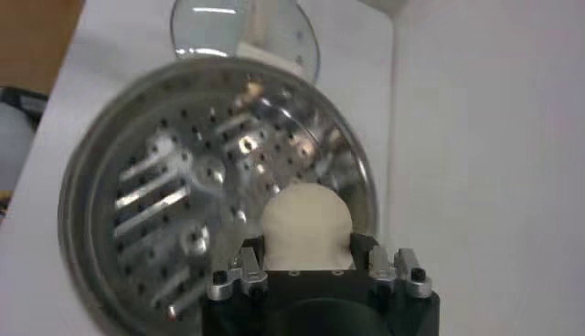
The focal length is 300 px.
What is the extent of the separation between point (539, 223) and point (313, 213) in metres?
0.334

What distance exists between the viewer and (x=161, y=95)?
0.312 m

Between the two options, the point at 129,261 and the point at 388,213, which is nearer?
the point at 129,261

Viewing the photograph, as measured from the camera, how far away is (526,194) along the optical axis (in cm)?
40.0

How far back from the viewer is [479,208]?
45.6 cm

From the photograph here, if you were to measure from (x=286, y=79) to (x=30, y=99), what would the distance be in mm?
1142

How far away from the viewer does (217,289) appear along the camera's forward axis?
0.144 metres

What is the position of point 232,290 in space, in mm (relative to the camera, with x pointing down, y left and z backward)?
(59, 31, -150)

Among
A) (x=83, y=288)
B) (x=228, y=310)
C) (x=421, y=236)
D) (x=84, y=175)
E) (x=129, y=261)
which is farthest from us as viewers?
(x=421, y=236)

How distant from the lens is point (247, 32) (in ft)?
1.709

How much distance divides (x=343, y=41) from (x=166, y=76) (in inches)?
19.27

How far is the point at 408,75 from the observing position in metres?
0.663

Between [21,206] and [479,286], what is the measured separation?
640 millimetres

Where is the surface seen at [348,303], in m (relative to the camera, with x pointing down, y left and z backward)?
(0.059, -0.025, -0.137)

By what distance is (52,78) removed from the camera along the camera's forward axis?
3.545 ft

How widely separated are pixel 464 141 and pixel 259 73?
0.375 meters

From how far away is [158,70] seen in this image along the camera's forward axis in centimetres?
27.7

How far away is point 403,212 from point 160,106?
1.562ft

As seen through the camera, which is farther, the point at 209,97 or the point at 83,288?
the point at 209,97

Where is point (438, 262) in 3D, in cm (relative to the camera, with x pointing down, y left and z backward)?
(14.8, -23.9, -49.9)

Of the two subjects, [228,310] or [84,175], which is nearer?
[228,310]

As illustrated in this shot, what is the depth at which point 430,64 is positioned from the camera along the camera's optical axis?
2.001 ft

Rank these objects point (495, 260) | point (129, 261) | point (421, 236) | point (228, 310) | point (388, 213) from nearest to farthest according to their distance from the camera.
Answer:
point (228, 310) < point (129, 261) < point (495, 260) < point (421, 236) < point (388, 213)
